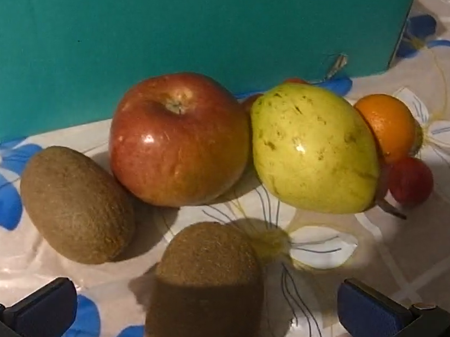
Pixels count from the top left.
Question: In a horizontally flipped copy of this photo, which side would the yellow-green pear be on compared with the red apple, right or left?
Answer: left

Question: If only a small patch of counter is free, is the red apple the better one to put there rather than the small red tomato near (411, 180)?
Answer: no

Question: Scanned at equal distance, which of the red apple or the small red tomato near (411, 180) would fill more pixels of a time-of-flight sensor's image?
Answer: the red apple

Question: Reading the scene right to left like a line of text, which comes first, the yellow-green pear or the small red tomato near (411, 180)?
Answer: the small red tomato

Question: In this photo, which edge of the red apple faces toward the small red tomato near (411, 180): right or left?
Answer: right

